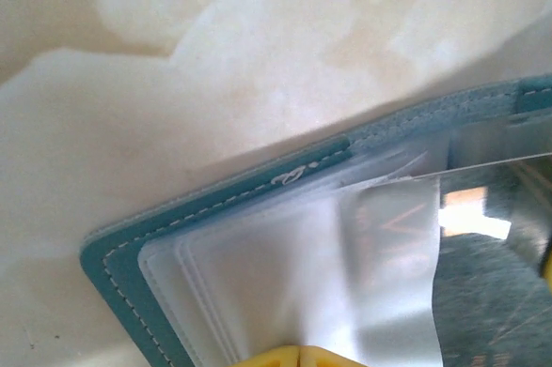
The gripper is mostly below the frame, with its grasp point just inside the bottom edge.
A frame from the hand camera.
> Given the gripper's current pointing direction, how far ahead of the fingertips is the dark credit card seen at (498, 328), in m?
0.023 meters.
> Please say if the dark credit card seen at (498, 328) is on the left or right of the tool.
Right.
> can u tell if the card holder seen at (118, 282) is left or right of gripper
Left.
